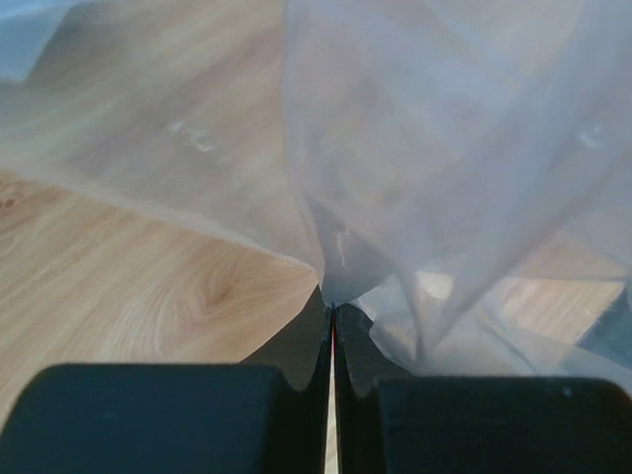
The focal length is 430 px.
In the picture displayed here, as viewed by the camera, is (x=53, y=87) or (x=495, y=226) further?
(x=495, y=226)

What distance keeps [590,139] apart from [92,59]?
0.304m

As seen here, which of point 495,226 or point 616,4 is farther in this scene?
point 616,4

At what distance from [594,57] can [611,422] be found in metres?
0.333

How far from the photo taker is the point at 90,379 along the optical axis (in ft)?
0.110

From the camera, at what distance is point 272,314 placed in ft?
0.754

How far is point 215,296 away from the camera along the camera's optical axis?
8.82 inches

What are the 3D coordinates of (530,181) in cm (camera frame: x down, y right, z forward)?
(-3.6, 13.7, 26.5)

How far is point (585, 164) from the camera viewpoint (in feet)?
0.901

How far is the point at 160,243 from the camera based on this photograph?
0.220 meters

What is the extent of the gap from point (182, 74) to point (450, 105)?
0.157 metres

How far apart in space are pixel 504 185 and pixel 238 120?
0.541ft

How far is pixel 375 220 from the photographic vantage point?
0.240m

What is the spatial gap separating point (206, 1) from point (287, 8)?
0.044m

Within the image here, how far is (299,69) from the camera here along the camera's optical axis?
0.241 m

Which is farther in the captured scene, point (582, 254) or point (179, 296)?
point (582, 254)

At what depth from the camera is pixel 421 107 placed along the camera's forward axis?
0.838 ft

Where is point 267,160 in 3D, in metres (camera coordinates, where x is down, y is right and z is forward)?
(-0.042, -0.026, 0.235)

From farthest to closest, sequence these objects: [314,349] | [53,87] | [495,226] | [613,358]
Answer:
[613,358] > [495,226] > [53,87] > [314,349]

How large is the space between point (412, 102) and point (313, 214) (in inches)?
3.65

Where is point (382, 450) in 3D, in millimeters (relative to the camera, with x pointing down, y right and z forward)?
(16, 5, 32)

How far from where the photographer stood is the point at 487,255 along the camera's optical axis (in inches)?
10.08

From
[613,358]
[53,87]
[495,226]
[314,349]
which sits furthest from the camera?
[613,358]
